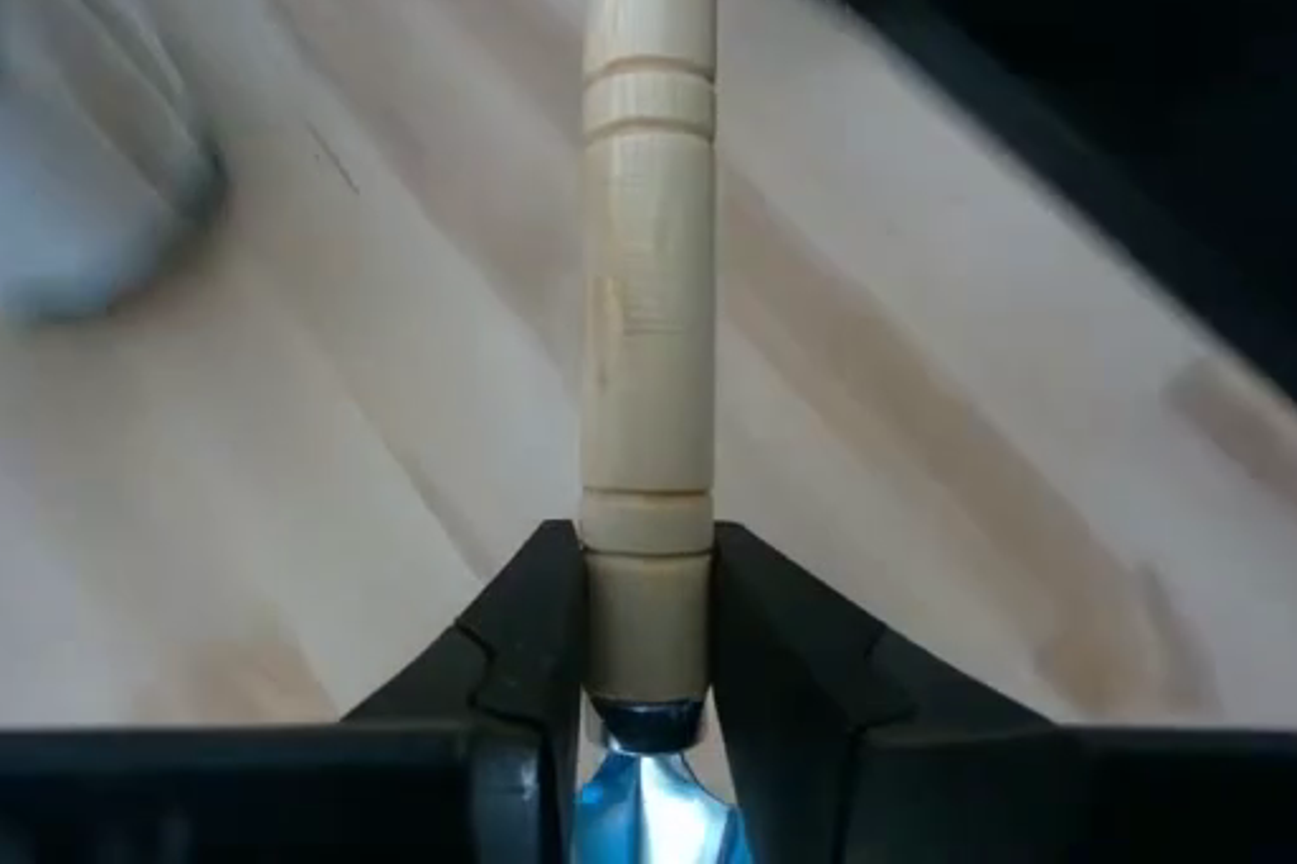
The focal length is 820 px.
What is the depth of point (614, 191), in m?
0.091
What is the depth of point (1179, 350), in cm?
20.9
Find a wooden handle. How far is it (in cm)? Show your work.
Pixel: (649, 44)
Edges: (590, 326), (714, 327)
Span in the image = √((714 - 590)² + (327 - 326)²) = 124 px
True span ≈ 1.4 cm
Depth = focal length · true span / span in the image = 820 · 1.4 / 124 = 9.3 cm
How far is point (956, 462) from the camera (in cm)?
20.1
